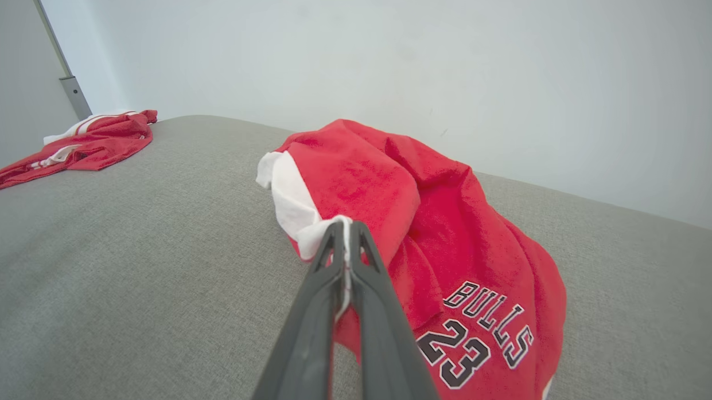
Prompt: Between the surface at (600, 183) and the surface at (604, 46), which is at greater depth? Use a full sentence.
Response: Between the surface at (600, 183) and the surface at (604, 46), the more distant from the lens is the surface at (600, 183).

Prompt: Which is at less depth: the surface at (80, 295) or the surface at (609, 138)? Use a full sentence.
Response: Of the surface at (80, 295) and the surface at (609, 138), nearest the camera position is the surface at (80, 295).

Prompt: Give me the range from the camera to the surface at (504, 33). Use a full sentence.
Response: Looking through the camera, the surface at (504, 33) is about 43.9 centimetres away.

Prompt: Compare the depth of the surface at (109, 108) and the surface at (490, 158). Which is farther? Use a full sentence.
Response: Between the surface at (109, 108) and the surface at (490, 158), the more distant from the lens is the surface at (109, 108).

